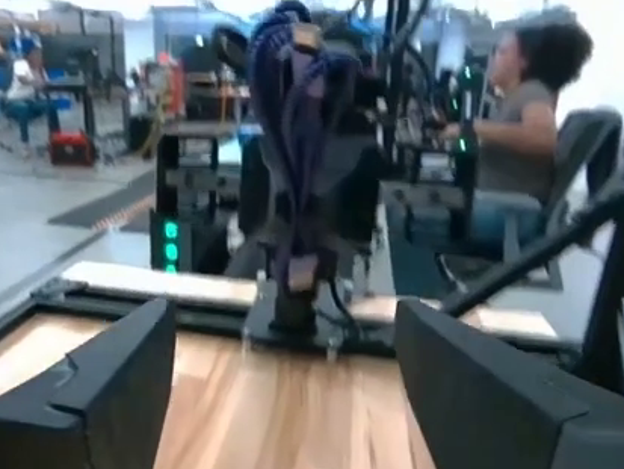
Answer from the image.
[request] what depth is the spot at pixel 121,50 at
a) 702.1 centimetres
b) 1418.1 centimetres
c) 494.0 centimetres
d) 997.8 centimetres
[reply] c
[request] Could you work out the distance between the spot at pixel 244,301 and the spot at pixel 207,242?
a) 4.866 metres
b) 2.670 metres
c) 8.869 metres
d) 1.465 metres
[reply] d
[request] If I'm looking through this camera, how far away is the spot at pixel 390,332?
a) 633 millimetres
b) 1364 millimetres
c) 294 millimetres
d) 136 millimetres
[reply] a
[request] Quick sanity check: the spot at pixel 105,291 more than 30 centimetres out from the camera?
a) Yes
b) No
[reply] a
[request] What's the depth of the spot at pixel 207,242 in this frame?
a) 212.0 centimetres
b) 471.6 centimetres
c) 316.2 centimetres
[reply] a
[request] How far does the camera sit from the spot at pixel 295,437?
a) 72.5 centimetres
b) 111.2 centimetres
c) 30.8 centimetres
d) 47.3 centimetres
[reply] d
